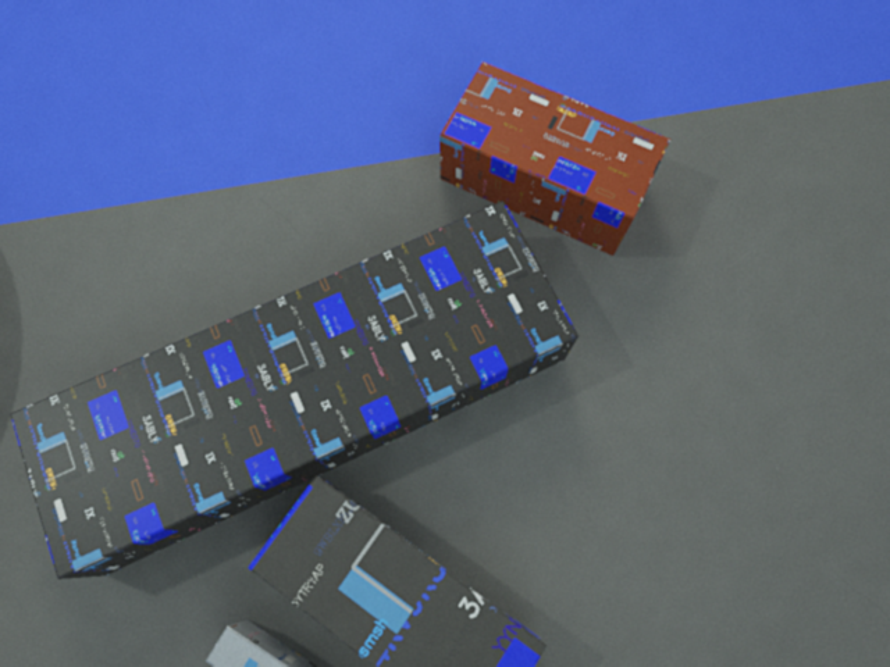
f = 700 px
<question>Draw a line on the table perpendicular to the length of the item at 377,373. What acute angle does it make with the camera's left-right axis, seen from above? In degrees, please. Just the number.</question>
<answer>66</answer>
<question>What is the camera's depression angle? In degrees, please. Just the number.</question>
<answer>73</answer>
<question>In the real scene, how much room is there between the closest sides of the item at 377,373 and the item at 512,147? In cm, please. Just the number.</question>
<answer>1.7</answer>
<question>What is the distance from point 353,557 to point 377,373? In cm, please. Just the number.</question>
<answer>7.6</answer>
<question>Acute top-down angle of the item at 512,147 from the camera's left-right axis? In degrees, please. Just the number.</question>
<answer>27</answer>
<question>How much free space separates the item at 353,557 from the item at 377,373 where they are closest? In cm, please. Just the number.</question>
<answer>0.6</answer>
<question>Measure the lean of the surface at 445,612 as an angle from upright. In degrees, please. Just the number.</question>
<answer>90</answer>
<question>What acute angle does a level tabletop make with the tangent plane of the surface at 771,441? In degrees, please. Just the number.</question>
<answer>0</answer>
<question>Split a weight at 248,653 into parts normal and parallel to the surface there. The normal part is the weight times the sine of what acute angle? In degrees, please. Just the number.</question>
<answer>89</answer>
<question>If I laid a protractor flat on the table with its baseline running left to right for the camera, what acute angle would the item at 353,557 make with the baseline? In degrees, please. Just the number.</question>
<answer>35</answer>
